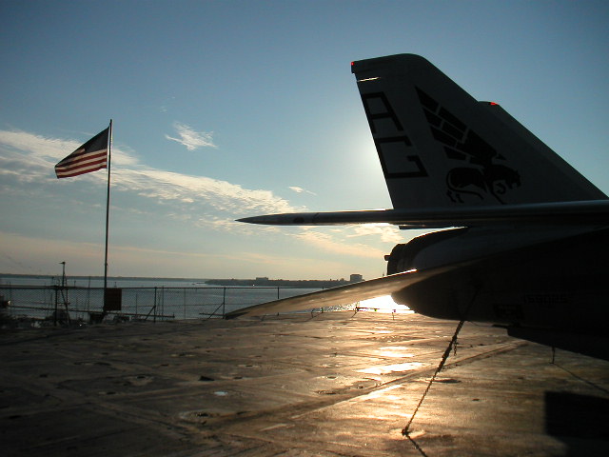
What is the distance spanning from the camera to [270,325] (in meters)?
20.9

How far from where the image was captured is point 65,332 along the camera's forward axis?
1630cm

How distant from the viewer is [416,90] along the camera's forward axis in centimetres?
854

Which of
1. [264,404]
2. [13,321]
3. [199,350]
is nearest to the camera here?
[264,404]

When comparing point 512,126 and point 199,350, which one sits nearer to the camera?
point 512,126

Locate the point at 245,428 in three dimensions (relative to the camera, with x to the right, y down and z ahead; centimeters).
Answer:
(-68, 228, 589)

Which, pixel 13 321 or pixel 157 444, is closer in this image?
pixel 157 444

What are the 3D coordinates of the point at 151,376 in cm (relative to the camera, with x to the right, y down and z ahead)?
(-267, 258, 906)

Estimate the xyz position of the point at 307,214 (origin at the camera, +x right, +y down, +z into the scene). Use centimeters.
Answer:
(4, -17, 657)

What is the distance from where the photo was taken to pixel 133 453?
502cm

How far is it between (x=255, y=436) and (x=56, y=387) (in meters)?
4.06

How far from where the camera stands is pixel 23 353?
11547 mm

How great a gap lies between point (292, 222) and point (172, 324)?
15.9 metres

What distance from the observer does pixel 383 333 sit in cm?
1755

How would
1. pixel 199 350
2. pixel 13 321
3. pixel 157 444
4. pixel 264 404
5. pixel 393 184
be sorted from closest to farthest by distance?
pixel 157 444 < pixel 264 404 < pixel 393 184 < pixel 199 350 < pixel 13 321

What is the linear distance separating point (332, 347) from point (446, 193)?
6.63 m

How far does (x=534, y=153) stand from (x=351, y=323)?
15362mm

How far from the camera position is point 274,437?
5570 millimetres

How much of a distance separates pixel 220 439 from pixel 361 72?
6242 millimetres

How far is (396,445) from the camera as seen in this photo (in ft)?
17.4

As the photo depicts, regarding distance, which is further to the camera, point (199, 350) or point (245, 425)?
point (199, 350)

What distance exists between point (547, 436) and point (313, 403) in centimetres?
298

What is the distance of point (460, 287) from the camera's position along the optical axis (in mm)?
7539
